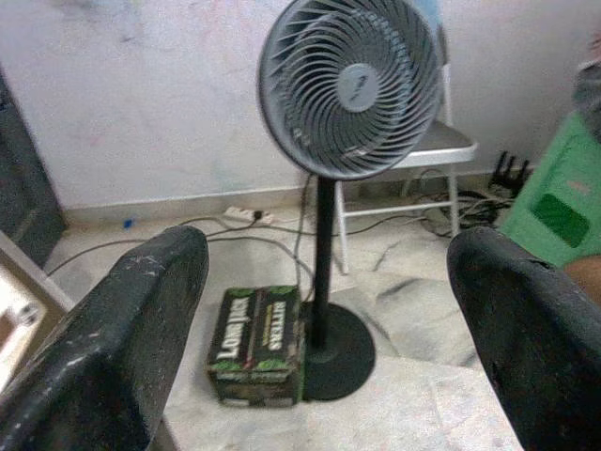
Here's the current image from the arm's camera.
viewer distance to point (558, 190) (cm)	94.3
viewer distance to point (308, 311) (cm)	96.8
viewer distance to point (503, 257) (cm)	7.9
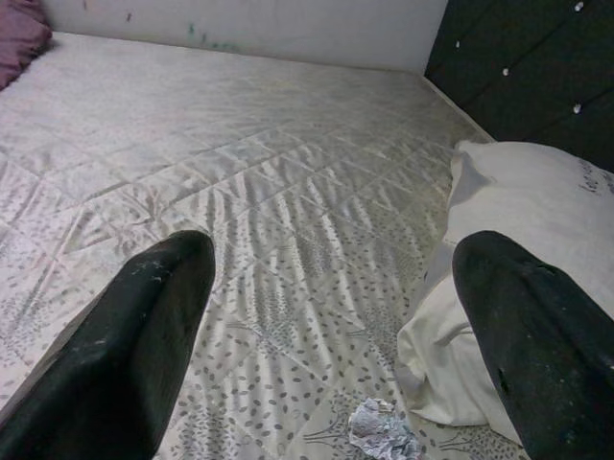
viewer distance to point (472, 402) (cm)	43.1
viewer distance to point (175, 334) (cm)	7.7
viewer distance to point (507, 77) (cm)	103.5
